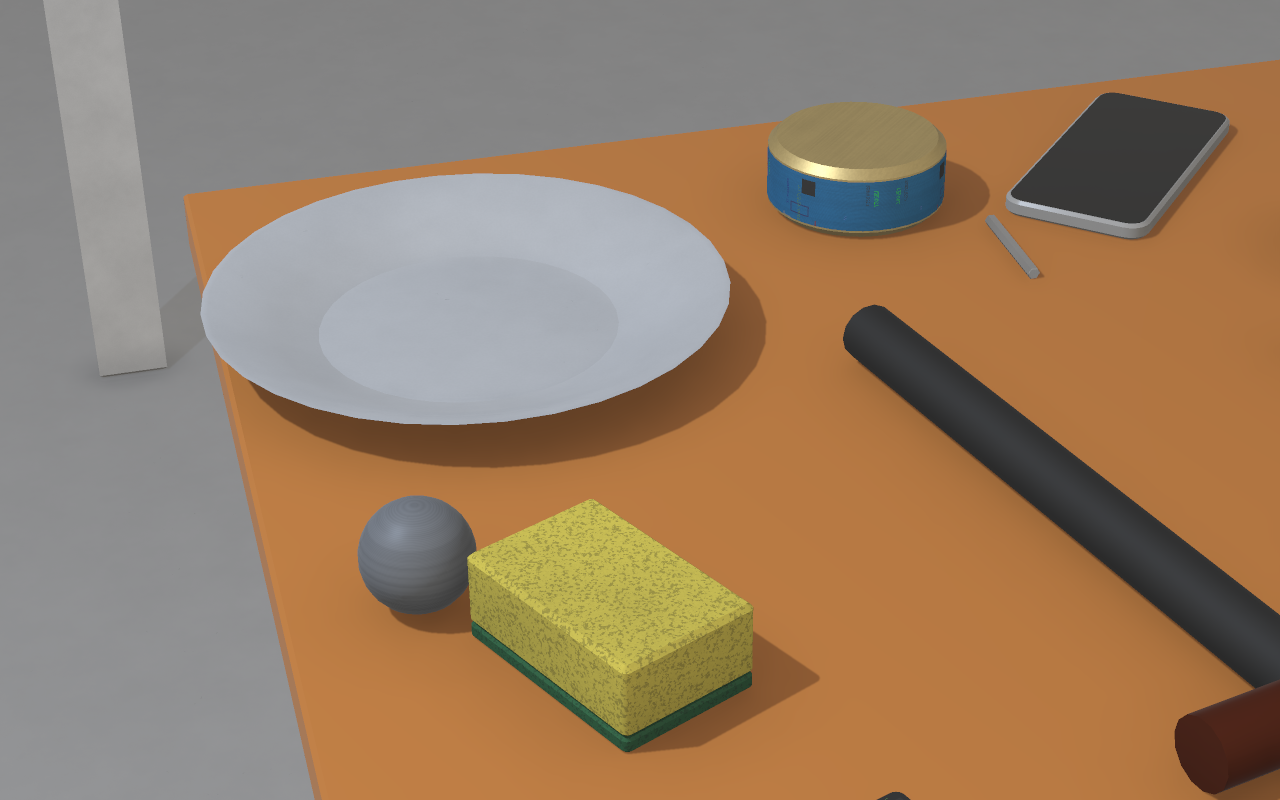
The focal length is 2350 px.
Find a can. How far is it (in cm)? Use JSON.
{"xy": [856, 168], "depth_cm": 108.5}
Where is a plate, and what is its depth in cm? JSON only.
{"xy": [465, 299], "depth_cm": 104.5}
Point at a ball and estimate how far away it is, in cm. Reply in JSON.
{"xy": [416, 554], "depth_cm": 82.3}
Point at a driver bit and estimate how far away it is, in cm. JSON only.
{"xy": [1012, 246], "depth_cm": 108.1}
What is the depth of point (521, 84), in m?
3.082
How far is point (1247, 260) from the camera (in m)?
1.077
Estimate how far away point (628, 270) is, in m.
1.056
